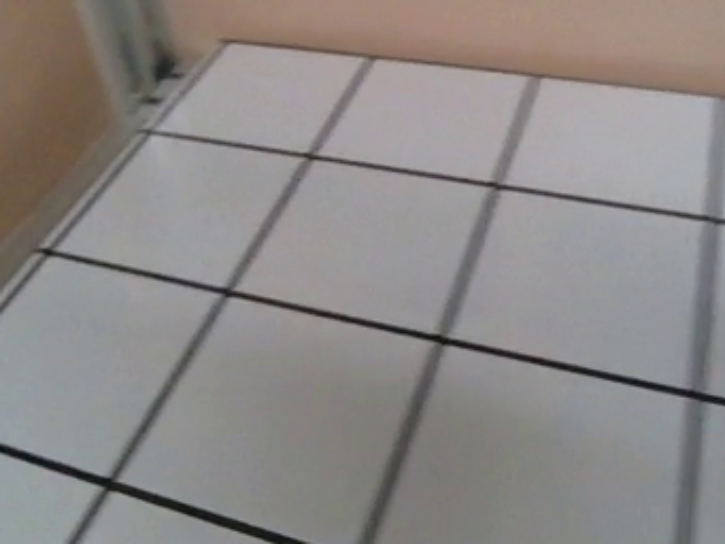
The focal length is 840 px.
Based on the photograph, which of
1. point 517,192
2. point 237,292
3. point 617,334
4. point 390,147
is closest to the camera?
point 617,334

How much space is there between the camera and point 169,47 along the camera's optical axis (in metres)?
0.555

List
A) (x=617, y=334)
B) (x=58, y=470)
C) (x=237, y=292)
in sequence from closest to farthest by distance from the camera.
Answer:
(x=58, y=470) < (x=617, y=334) < (x=237, y=292)

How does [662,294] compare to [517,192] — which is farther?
[517,192]

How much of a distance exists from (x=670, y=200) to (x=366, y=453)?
0.628ft

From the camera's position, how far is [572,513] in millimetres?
293

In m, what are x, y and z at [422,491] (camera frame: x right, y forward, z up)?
(0.021, 0.304, -0.078)

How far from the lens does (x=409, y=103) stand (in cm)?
46.9

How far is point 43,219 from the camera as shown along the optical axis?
444 millimetres

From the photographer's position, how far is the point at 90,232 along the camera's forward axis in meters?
0.416

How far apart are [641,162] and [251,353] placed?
21.4cm

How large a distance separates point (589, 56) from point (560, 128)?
5.5cm

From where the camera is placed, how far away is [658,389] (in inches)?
12.76

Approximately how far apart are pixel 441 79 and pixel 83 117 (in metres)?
0.229

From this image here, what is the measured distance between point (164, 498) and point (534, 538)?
0.132m

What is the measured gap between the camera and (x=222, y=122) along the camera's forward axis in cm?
47.3

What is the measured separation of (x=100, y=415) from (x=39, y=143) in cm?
22.1

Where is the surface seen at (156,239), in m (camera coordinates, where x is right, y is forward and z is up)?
(-0.101, 0.409, 0.016)

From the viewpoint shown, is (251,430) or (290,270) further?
(290,270)

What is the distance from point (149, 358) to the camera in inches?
14.05

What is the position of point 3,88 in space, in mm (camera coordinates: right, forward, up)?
(-202, 462, 103)

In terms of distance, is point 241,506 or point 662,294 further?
point 662,294

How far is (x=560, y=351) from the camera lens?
0.341 metres
